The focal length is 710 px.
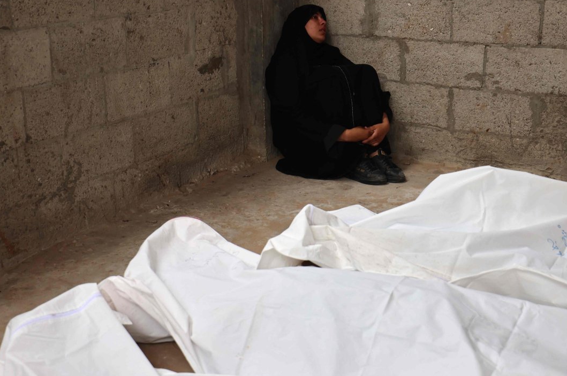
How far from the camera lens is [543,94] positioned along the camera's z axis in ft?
13.1

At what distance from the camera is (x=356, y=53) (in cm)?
448

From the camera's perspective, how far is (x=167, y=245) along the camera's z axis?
2.52 m

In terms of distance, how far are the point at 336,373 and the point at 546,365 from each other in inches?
19.2

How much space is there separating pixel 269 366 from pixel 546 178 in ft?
4.21

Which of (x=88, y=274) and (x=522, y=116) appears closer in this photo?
(x=88, y=274)

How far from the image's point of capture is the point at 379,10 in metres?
4.32

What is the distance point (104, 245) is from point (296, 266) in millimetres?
1187

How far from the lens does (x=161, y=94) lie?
3802 mm

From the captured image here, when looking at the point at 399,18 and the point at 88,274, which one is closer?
the point at 88,274

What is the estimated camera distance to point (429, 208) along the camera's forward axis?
101 inches

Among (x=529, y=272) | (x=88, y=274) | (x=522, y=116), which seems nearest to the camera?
(x=529, y=272)

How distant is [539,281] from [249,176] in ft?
7.86

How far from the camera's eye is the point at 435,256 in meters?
2.33

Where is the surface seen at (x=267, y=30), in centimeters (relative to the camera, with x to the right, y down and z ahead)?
(-9, -96, 432)

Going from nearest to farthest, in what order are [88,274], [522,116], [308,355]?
[308,355] < [88,274] < [522,116]

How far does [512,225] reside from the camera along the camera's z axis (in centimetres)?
243

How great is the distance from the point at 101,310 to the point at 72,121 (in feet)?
4.77

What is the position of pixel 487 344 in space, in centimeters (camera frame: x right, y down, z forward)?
(50, 38, 173)

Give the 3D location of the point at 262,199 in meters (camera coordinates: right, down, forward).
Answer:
(-0.12, 0.06, 3.86)

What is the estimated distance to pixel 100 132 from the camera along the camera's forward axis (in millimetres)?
3455

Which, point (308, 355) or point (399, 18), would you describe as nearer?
point (308, 355)

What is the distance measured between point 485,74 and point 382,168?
0.81 metres
